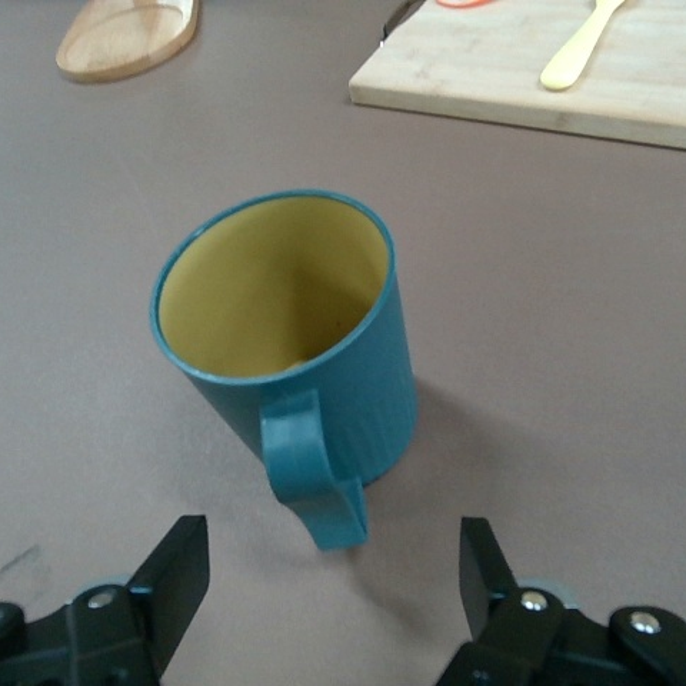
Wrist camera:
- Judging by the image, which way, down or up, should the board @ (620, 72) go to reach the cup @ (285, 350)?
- down
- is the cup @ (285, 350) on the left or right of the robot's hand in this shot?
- left
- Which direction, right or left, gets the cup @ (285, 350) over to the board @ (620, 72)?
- right
